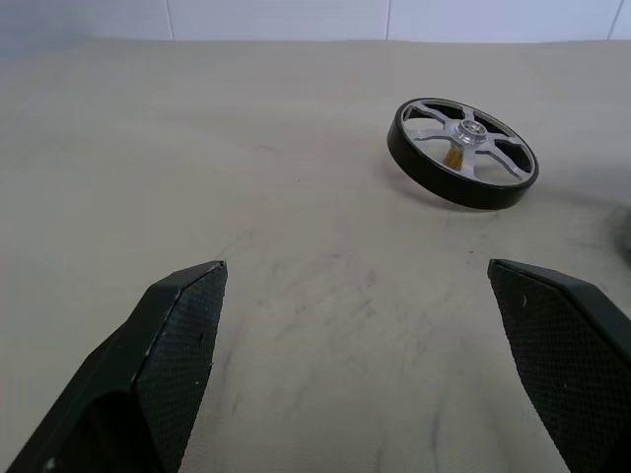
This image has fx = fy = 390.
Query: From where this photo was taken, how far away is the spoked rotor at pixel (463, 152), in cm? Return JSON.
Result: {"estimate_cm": 19.9}
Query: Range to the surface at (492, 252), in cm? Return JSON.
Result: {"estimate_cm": 16.9}
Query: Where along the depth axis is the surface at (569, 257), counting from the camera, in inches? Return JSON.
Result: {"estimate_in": 6.5}
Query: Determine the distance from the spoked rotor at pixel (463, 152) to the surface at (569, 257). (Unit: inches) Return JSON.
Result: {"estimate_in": 2.8}
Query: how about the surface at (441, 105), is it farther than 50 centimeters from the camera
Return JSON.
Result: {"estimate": false}
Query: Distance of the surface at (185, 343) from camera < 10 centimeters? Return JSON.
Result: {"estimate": true}
